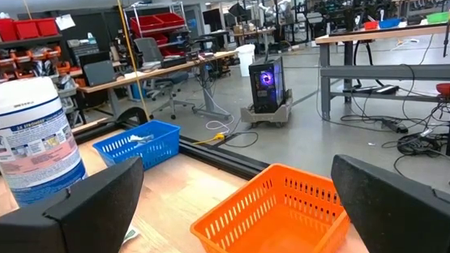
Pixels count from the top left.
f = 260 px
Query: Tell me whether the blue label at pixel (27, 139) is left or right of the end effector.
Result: left
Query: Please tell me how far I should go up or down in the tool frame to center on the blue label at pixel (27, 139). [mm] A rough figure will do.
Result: down: 73 mm
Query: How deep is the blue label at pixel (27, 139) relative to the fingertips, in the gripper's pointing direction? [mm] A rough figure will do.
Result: about 185 mm
